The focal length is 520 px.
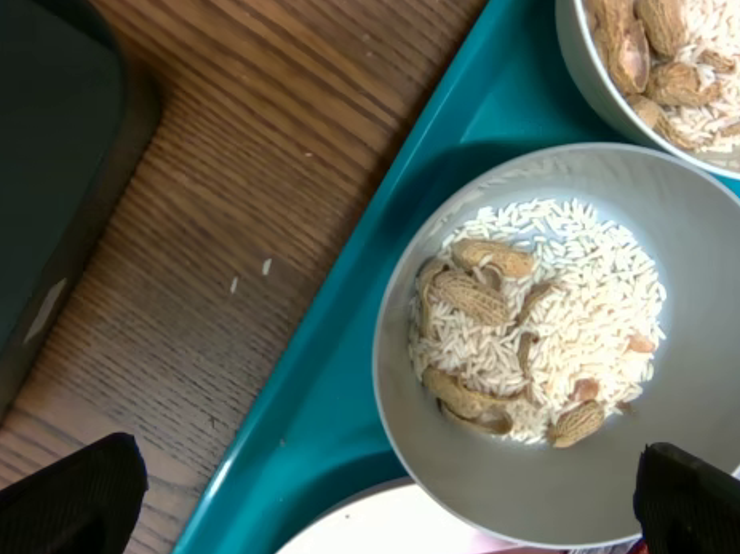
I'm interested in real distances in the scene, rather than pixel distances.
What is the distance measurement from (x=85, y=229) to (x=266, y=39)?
0.085 m

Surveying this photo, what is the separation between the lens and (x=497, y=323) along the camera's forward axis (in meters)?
0.175

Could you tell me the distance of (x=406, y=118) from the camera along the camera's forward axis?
0.181 m

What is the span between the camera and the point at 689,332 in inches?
6.79

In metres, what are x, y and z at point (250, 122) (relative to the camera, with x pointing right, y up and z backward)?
(-0.041, 0.054, -0.181)

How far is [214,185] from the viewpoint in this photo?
185 millimetres

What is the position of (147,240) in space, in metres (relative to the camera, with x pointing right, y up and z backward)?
(-0.079, 0.013, -0.189)

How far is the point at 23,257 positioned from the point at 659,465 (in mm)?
200

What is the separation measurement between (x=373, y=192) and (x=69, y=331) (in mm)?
123

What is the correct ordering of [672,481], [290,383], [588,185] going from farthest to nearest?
[290,383], [588,185], [672,481]

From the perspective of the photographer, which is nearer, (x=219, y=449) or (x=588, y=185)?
(x=588, y=185)

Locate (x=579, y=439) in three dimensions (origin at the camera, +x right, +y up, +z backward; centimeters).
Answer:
(7.6, -5.9, -18.4)

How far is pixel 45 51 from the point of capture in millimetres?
173

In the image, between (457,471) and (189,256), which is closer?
(457,471)

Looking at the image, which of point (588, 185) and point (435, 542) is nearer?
point (588, 185)

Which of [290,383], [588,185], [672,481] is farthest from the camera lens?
[290,383]

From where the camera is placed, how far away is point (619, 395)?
0.184m

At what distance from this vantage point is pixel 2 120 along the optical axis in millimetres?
176

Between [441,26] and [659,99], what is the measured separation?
74mm

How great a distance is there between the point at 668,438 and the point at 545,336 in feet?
0.172

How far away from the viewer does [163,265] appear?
7.49 inches

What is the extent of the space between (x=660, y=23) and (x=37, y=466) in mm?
269

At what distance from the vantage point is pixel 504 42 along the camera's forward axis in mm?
167
